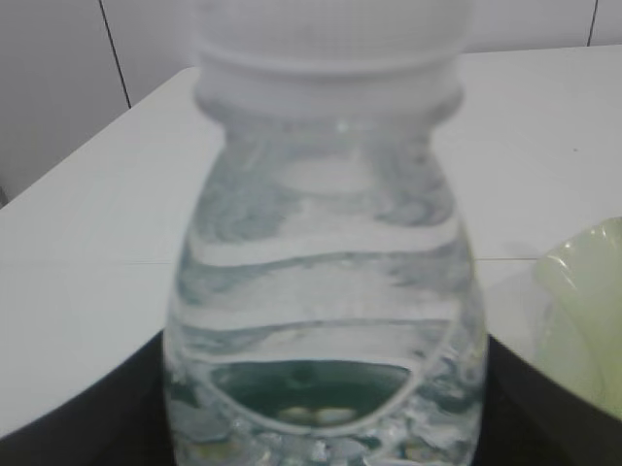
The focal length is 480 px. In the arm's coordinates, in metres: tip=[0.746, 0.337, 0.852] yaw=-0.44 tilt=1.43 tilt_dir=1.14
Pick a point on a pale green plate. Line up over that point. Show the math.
Pale green plate: pixel (579, 351)
Where the gripper would land: below the image
Error right in the image ≈ 0.100 m
Error up in the image ≈ 0.049 m
Image right, in the arm's axes = (cos(yaw), sin(yaw)) = (cos(-0.44), sin(-0.44)) = (0.905, -0.426)
Image up, in the arm's axes = (-sin(yaw), cos(yaw)) = (0.426, 0.905)
Move = error right × image right + error up × image up = 0.100 × (0.905, -0.426) + 0.049 × (0.426, 0.905) = (0.111, 0.002) m
Goal = tip + move = (0.746, 0.337) + (0.111, 0.002) = (0.857, 0.339) m
Length of the move = √(0.111² + 0.002²) = 0.111 m
Lined up already (within 0.02 m)? 0.111 ≥ 0.02, so no
